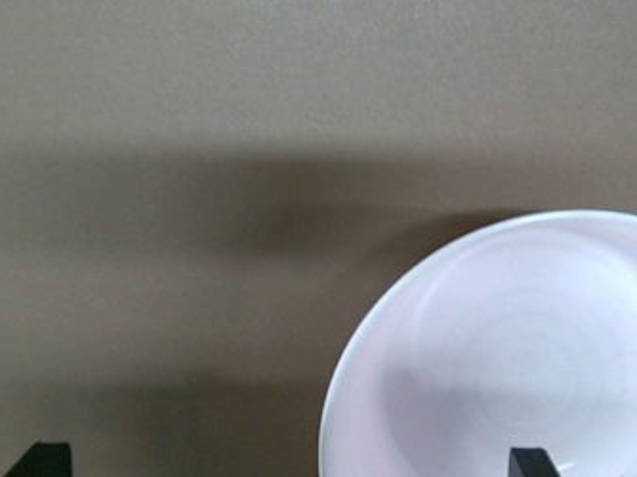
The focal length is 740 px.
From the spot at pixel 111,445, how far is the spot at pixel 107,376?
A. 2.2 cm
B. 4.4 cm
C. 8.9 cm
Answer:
A. 2.2 cm
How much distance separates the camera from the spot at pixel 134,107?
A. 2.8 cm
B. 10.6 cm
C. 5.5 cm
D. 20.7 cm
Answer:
D. 20.7 cm
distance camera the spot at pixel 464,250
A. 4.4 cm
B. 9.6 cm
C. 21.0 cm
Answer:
C. 21.0 cm
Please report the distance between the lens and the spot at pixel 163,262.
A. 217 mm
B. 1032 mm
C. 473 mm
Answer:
A. 217 mm
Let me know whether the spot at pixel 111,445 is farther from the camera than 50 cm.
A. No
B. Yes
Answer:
A. No
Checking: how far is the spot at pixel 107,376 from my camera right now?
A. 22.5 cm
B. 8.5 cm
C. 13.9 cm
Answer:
A. 22.5 cm
